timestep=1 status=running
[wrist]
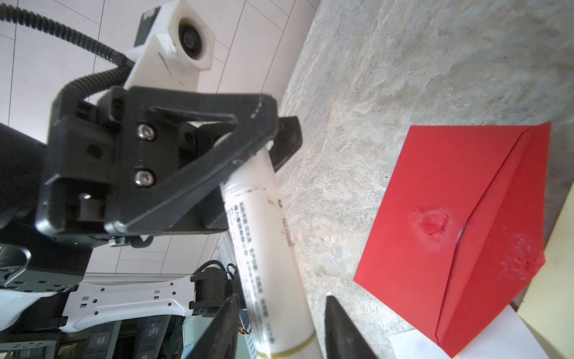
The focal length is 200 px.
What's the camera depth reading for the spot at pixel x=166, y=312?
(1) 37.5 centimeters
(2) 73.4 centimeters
1
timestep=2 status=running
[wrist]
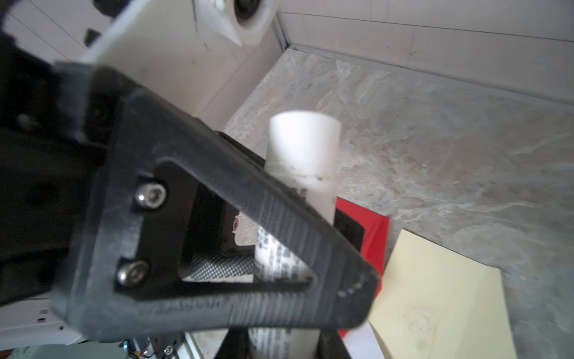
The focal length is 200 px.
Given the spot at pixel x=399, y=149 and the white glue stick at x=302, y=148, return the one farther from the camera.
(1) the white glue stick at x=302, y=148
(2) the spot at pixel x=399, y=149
2
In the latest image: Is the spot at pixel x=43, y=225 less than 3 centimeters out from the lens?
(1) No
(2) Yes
1
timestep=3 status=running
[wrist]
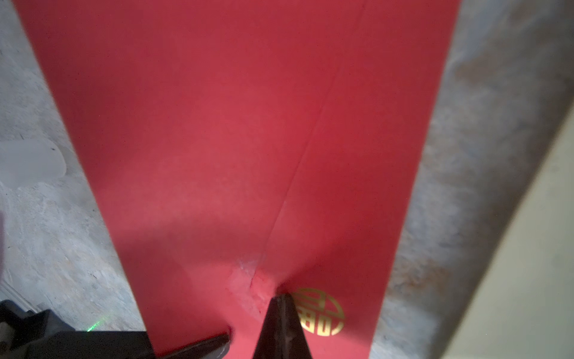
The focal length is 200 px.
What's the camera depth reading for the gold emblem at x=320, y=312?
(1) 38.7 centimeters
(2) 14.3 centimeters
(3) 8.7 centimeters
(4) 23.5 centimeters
3
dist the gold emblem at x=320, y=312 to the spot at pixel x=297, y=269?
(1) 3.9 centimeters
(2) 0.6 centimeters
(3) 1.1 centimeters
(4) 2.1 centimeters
4
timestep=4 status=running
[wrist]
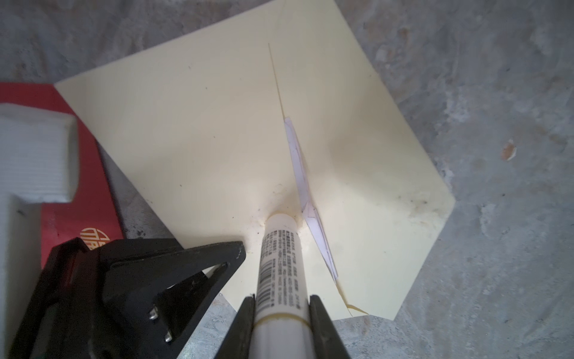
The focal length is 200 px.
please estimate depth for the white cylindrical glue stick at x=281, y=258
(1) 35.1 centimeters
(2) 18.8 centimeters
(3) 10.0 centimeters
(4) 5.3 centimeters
3
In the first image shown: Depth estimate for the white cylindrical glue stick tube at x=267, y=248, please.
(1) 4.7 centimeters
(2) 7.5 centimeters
2
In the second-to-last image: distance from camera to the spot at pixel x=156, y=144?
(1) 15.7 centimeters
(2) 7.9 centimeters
2
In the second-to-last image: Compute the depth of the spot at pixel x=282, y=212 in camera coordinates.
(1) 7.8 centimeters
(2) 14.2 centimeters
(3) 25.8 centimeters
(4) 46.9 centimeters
1
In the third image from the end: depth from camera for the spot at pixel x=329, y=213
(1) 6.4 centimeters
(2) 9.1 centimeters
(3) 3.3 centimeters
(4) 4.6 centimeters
1
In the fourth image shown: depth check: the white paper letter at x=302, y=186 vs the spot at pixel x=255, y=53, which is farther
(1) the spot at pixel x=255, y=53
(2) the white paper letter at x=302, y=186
2
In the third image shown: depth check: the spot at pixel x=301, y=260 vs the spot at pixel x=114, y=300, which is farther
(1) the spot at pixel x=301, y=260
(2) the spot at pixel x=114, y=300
2
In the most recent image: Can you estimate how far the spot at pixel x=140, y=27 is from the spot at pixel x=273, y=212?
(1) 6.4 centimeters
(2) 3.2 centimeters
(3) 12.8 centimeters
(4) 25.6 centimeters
3
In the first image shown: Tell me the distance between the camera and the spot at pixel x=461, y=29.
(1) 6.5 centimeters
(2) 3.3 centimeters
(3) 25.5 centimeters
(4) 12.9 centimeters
3
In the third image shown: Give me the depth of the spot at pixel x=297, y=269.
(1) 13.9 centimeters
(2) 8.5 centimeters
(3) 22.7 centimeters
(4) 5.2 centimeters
2
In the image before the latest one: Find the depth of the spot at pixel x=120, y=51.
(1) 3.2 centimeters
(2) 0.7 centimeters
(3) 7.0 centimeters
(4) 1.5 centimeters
3
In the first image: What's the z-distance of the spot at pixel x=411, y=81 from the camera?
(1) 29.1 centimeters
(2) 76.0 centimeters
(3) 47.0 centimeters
1
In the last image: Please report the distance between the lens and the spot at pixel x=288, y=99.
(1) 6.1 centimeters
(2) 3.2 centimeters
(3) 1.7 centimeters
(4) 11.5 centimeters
4
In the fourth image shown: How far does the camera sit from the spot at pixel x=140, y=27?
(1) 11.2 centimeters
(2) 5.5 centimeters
1
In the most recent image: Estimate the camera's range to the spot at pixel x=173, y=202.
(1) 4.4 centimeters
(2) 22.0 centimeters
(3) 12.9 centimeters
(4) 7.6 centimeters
3
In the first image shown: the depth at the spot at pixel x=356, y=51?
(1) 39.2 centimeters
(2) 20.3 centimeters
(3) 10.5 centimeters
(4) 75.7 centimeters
1
